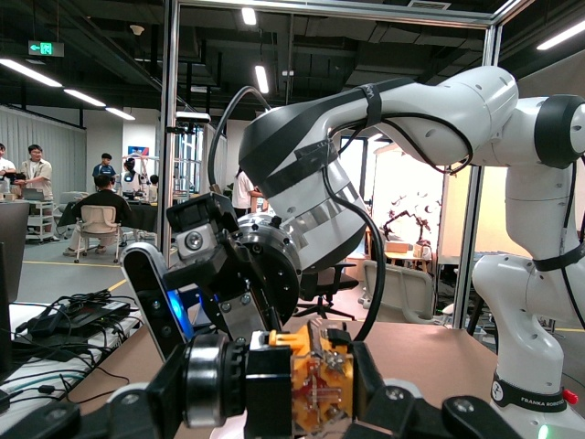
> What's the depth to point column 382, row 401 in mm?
108
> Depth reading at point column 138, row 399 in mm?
111
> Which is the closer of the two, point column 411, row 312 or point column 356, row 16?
point column 356, row 16
